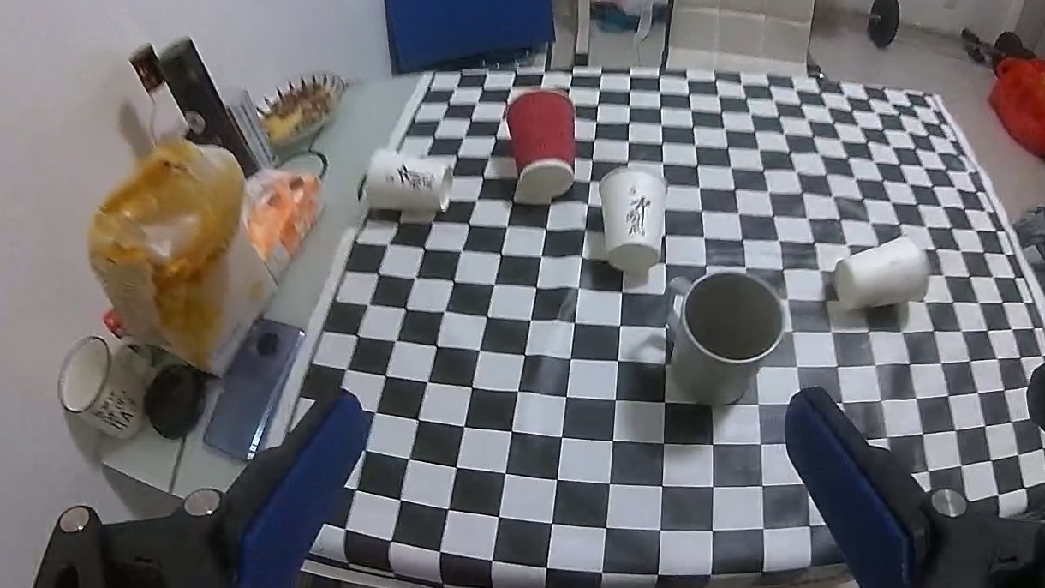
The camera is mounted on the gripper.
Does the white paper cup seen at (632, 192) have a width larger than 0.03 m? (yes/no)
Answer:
Yes.
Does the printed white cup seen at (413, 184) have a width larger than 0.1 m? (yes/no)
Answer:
No.
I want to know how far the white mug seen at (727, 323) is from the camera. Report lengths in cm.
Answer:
44.5 cm.
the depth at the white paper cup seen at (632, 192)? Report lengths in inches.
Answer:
21.5 in.
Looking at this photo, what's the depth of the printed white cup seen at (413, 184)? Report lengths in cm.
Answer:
58.9 cm.
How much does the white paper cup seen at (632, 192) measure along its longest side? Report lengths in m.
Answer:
0.113 m.
